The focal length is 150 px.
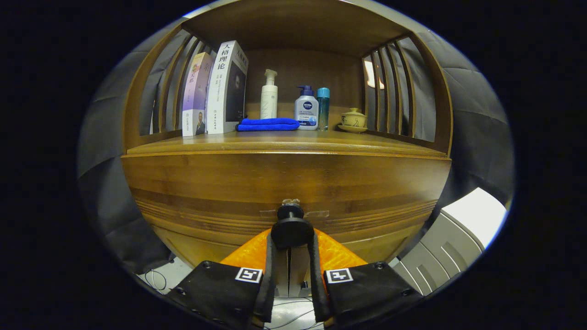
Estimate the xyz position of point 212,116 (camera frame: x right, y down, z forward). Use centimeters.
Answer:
(-16.6, -12.2, 24.0)

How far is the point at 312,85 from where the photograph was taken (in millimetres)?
431

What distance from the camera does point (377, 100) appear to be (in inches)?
14.31

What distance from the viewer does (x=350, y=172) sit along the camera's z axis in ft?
0.48

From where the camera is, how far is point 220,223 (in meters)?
0.16

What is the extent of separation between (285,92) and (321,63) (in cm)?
19.5

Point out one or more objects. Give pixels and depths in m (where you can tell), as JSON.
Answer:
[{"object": "bench", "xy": [183, 145]}, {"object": "drawer", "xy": [284, 183], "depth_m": 0.144}, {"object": "small lidded cup", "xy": [353, 118], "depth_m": 0.379}, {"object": "pale ribbed box", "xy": [454, 238]}, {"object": "slim teal bottle", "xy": [323, 107], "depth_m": 0.375}, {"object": "folded blue cloth", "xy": [268, 124], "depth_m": 0.310}]

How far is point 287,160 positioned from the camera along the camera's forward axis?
0.452 ft

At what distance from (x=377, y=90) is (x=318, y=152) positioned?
1.339 feet

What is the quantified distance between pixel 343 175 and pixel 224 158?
0.12 meters

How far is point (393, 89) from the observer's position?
0.936 ft

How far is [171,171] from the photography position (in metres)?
0.13

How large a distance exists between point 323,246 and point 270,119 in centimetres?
29.8

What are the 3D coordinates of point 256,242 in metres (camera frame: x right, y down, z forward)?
(-0.035, 0.068, 0.109)

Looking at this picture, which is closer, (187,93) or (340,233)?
(340,233)

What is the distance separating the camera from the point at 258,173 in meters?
0.14

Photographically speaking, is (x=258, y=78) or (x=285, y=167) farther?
(x=258, y=78)

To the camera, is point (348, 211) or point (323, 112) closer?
point (348, 211)
